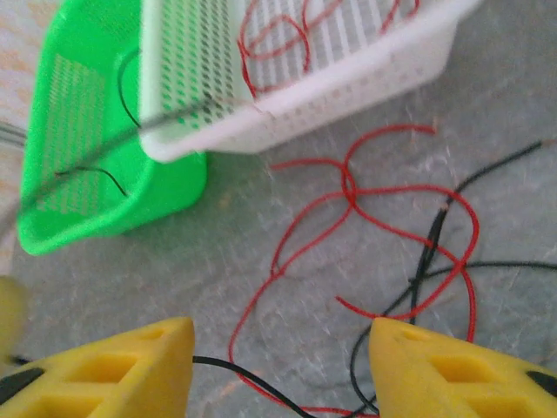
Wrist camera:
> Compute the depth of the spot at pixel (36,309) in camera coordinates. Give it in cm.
54.3 centimeters
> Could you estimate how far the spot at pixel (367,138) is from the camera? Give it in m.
0.283 meters
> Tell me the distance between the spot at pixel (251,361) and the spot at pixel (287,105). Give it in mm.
223 millimeters
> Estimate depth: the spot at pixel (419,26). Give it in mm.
165 millimeters
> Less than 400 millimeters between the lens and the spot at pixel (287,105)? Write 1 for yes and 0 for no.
1
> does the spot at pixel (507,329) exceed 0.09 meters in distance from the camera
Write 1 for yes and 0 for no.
1
